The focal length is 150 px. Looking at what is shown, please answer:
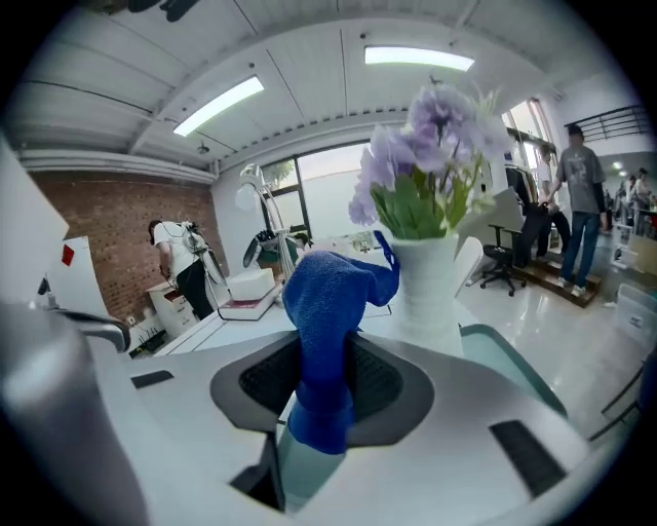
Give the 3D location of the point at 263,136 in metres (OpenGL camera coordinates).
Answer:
(-1.181, 2.310, -2.341)

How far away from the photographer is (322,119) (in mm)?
2199

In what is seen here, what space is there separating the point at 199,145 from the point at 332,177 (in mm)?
2568

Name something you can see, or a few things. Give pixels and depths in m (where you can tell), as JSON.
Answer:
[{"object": "pale teal tray", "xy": [508, 360]}, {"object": "white ceramic flower pot", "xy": [431, 288], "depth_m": 0.111}, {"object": "white worktop", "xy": [221, 330], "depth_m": 0.390}, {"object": "blue terry cloth", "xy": [322, 309], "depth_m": 0.087}]

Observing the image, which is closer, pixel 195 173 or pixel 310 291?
pixel 310 291

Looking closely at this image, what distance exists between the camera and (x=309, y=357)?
0.272 feet

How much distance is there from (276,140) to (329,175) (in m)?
1.227

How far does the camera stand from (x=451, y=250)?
10.0cm

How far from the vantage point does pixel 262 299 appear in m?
0.470

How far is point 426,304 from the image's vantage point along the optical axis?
4.54 inches

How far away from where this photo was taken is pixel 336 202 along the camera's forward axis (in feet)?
9.760

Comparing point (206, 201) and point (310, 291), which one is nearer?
point (310, 291)

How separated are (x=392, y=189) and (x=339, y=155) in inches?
131.39

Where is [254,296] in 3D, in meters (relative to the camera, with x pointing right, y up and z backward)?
(-0.236, -0.121, -0.474)

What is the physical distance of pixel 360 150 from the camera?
104.83 inches

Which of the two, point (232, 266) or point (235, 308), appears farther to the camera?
point (232, 266)

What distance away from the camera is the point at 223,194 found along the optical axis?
2.906 metres

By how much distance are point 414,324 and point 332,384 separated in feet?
0.288
